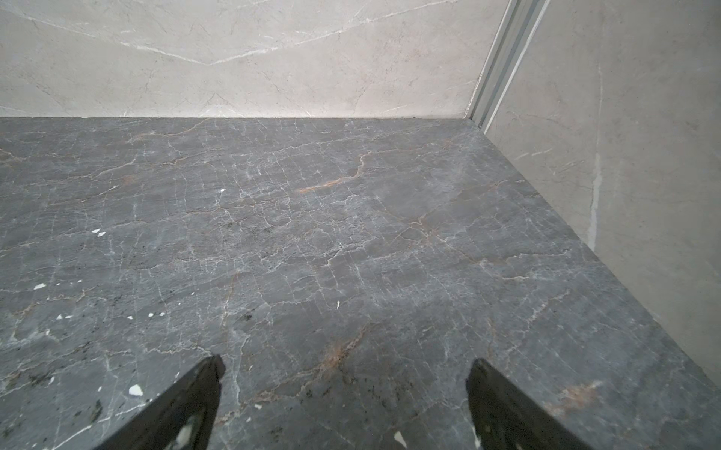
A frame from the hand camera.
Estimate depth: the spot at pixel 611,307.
The spot at pixel 611,307 sits about 8.4 in away.
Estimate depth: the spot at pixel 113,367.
The spot at pixel 113,367 sits about 6.2 in away.
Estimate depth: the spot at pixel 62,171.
The spot at pixel 62,171 sits about 10.7 in away.
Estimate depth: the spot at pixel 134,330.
The spot at pixel 134,330 sits about 6.8 in away.
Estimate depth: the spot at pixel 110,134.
The spot at pixel 110,134 sits about 12.7 in away.
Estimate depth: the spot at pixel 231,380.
The spot at pixel 231,380 sits about 6.3 in away.
